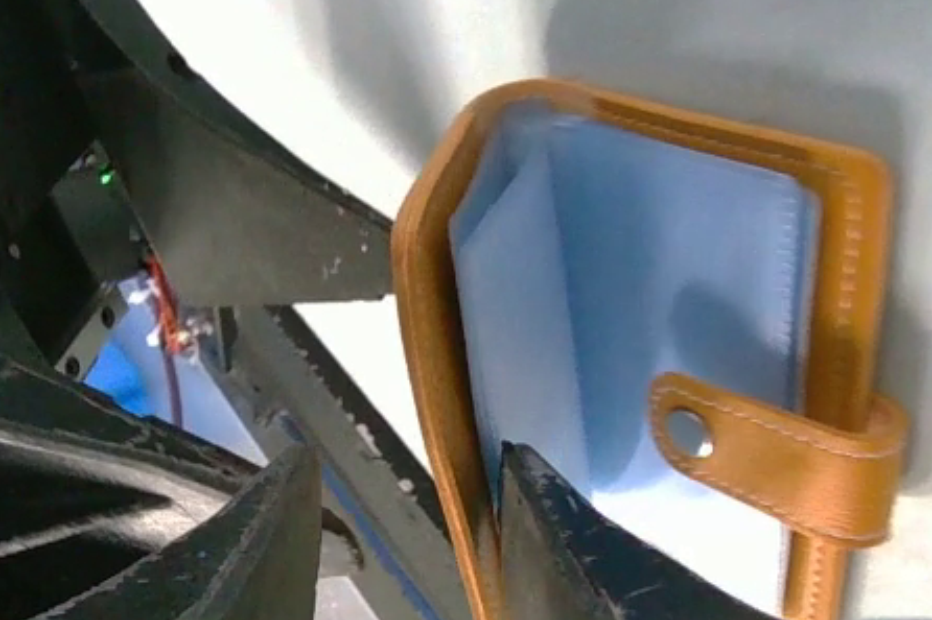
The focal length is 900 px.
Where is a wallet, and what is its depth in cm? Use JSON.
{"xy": [642, 243], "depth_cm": 15.4}
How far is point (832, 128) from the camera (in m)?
0.131
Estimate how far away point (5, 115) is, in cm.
19.6
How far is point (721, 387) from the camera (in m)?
0.153
